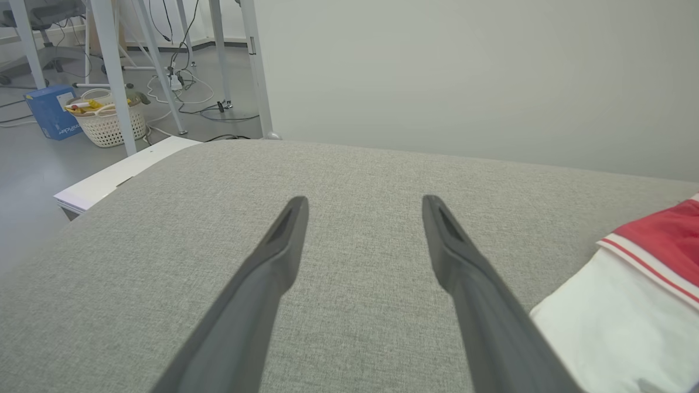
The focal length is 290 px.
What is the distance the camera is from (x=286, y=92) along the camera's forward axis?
62.4 centimetres

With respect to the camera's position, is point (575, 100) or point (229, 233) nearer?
point (229, 233)

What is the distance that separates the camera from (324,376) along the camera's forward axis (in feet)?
0.532

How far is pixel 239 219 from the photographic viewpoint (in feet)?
0.872

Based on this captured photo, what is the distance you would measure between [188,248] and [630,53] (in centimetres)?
68.8

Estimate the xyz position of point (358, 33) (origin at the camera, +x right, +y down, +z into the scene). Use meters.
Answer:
(0.018, -0.303, 0.515)

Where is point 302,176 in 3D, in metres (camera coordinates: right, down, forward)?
(-0.053, -0.023, 0.324)

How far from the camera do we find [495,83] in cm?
51.1

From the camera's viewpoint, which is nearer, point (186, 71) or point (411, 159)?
point (411, 159)

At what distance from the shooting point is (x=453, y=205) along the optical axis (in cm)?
27.8

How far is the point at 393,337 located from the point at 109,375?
6.61 inches

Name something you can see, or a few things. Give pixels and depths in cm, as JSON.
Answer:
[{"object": "white basket", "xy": [104, 120], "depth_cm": 106.7}, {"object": "white board", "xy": [119, 172], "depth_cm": 68.3}, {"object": "white sleeve", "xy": [617, 331], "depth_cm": 17.6}, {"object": "blue box", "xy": [52, 110], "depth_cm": 112.6}, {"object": "pale wall", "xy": [476, 61], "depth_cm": 49.6}]

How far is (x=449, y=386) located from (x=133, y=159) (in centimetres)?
87.2

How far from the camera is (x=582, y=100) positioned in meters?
0.493

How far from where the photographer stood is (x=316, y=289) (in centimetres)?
20.6

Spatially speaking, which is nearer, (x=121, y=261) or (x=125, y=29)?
(x=121, y=261)

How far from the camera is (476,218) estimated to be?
26.2cm

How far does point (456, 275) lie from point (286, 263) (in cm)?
4.6
